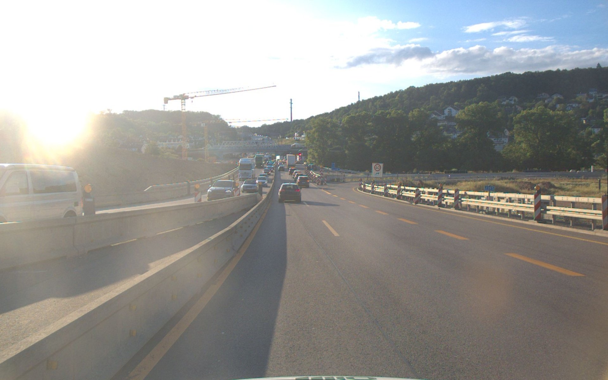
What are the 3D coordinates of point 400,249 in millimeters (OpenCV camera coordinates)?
(2236, 1460, 12498)

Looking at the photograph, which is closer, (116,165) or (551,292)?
(551,292)

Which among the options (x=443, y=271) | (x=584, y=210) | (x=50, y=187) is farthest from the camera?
(x=584, y=210)

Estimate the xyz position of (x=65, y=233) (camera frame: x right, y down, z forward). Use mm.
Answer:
(-5065, 933, 10638)

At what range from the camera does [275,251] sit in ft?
39.6

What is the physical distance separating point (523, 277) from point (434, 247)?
4564mm

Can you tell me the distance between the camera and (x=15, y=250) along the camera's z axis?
30.3ft

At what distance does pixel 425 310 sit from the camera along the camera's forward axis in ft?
21.2

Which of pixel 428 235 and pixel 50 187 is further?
pixel 428 235

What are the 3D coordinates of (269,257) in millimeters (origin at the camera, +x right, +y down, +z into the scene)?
(-847, 1460, 11032)

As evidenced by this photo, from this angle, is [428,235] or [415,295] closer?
[415,295]

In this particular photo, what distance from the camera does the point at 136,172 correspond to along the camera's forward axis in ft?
195

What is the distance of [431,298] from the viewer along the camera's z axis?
7.10m

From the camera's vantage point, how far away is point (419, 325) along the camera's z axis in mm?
5755

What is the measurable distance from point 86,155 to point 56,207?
121ft

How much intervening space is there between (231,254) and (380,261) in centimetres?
309

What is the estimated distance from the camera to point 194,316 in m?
6.06

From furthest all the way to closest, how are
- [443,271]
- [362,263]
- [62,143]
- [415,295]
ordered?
[62,143], [362,263], [443,271], [415,295]

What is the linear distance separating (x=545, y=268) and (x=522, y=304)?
11.4 feet

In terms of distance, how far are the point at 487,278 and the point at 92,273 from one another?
270 inches

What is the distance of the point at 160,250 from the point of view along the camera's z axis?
12.1 metres

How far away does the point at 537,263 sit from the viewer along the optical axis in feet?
33.9

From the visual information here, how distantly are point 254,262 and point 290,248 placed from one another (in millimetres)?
2371
